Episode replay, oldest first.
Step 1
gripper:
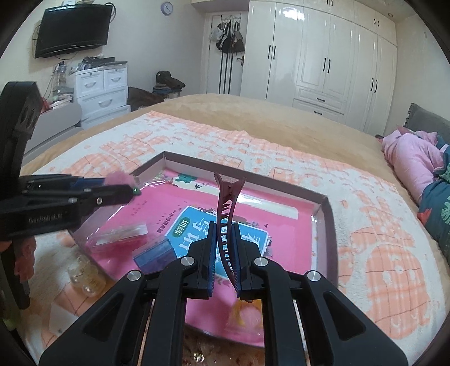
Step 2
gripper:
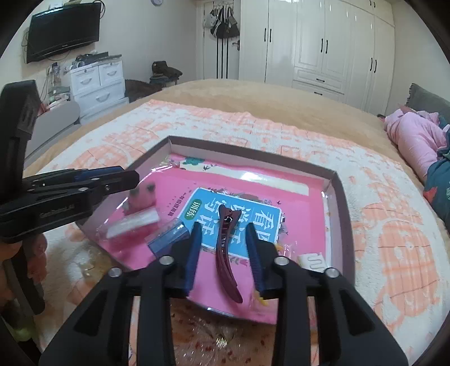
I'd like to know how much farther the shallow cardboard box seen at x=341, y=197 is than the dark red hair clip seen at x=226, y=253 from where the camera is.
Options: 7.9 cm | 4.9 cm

4.9 cm

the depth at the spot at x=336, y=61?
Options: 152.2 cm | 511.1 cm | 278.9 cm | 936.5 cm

152.2 cm

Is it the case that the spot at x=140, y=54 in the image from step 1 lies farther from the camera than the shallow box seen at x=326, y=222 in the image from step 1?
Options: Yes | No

Yes

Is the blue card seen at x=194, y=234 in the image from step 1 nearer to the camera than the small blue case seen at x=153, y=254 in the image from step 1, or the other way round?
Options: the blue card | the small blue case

the small blue case

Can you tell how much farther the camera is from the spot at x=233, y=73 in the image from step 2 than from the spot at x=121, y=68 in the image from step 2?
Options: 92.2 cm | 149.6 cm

149.6 cm

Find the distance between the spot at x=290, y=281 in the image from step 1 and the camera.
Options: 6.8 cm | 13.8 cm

6.8 cm

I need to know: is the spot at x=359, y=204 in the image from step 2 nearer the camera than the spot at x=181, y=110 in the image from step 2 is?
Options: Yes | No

Yes

